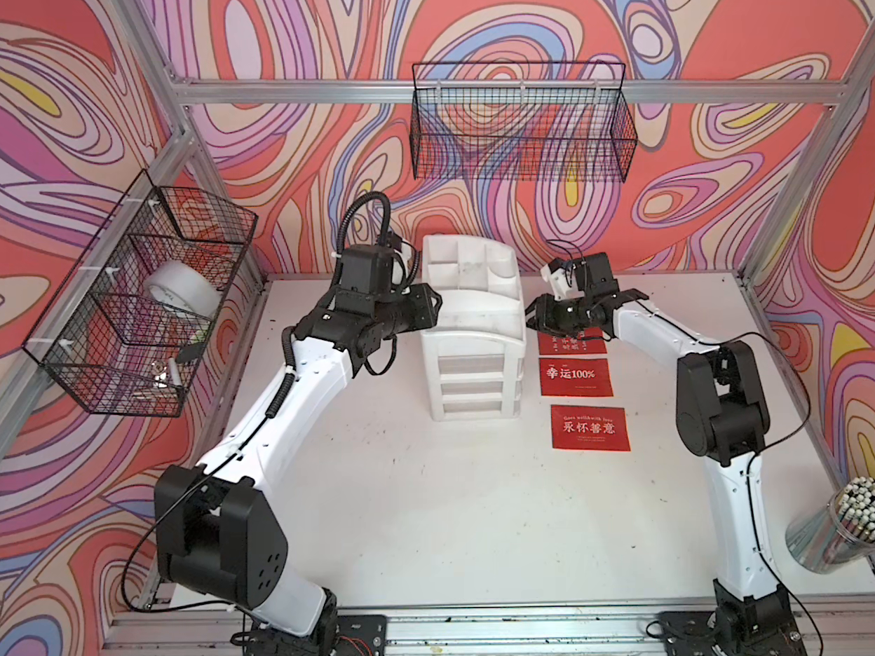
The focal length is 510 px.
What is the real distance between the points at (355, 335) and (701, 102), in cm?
79.7
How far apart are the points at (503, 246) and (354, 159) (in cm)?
36.3
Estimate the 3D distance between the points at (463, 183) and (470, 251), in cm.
22.1
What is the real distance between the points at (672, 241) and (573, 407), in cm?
48.3
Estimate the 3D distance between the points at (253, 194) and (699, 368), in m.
0.941
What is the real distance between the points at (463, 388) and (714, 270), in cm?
75.8
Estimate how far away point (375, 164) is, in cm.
104.5
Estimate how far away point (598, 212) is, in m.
1.148
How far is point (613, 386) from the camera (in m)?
1.037
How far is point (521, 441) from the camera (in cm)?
95.5
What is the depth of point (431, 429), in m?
0.981
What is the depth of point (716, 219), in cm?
116.3
